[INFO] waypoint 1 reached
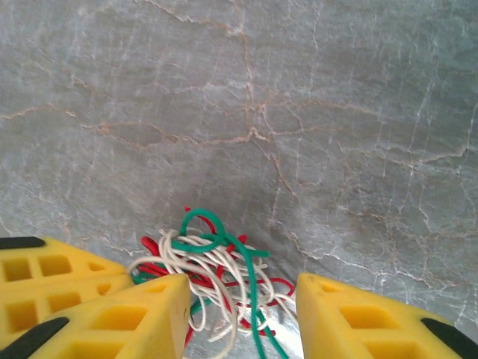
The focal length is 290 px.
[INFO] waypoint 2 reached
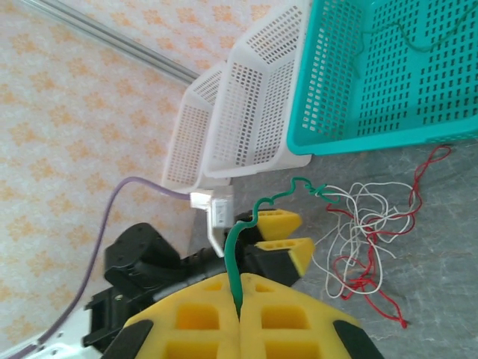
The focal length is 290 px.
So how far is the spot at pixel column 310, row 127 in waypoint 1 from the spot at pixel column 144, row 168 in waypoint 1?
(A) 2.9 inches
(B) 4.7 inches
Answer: (B) 4.7 inches
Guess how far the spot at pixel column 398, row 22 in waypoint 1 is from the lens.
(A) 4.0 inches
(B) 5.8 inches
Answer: (B) 5.8 inches
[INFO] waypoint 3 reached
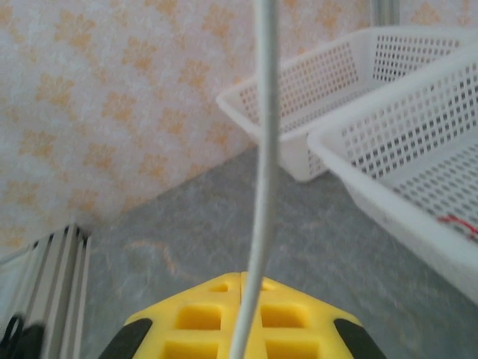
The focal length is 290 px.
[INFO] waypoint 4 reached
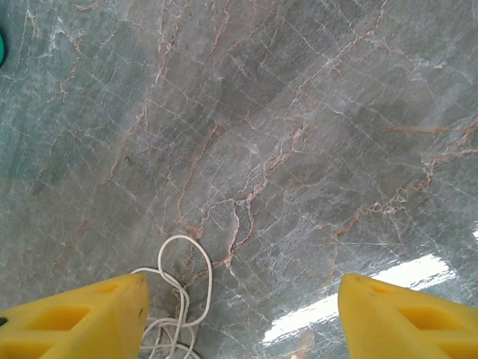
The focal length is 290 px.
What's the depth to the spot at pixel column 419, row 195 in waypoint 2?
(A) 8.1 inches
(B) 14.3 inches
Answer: (B) 14.3 inches
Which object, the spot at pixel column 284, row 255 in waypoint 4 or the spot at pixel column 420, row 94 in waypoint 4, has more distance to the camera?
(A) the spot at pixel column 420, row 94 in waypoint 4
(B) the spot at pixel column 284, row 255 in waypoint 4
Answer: (B) the spot at pixel column 284, row 255 in waypoint 4
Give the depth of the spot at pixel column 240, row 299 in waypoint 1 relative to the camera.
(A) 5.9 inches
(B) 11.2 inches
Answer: (A) 5.9 inches
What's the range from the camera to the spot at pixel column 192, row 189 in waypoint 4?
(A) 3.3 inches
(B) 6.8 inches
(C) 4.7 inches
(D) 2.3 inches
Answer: (B) 6.8 inches
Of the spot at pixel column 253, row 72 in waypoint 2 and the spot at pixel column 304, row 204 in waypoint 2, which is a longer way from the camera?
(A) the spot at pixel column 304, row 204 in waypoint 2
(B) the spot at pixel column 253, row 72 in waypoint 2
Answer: (B) the spot at pixel column 253, row 72 in waypoint 2
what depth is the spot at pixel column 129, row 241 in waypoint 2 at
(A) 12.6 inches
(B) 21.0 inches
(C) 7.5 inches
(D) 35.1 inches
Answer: (A) 12.6 inches
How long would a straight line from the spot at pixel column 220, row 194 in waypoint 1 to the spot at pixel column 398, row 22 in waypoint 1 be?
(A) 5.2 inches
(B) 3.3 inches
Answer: (A) 5.2 inches
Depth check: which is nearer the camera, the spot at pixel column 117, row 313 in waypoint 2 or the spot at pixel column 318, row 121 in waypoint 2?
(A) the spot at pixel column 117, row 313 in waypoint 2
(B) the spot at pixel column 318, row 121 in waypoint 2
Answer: (A) the spot at pixel column 117, row 313 in waypoint 2
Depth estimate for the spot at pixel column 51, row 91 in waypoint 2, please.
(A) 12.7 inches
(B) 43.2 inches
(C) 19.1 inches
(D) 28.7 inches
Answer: (D) 28.7 inches
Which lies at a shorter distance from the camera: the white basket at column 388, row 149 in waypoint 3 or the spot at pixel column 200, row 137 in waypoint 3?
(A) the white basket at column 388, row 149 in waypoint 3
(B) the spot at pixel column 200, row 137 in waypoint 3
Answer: (A) the white basket at column 388, row 149 in waypoint 3
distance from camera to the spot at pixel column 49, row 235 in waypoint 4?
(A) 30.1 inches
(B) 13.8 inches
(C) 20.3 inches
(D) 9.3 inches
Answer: (D) 9.3 inches
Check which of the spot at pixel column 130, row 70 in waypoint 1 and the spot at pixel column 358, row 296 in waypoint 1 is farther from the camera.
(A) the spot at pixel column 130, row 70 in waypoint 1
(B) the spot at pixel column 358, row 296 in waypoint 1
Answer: (A) the spot at pixel column 130, row 70 in waypoint 1
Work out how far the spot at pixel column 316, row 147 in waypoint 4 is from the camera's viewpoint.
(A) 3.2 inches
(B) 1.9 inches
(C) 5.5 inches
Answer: (C) 5.5 inches
